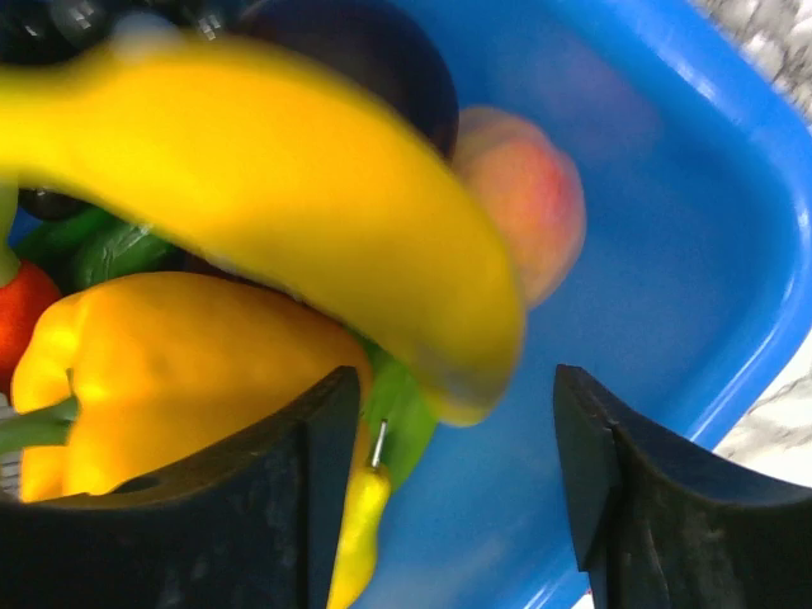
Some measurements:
**If air were blown at the banana from the photo's middle outward, which way would the banana be pushed, right or left?**
Left.

**If I draw an arrow from the banana to the gripper, does it point right or left?**
Right.

